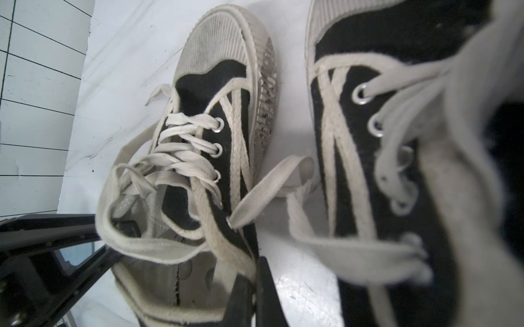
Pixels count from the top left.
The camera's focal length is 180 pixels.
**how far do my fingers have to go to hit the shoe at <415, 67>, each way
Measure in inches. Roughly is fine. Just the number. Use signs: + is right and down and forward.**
[+2, -3, +0]

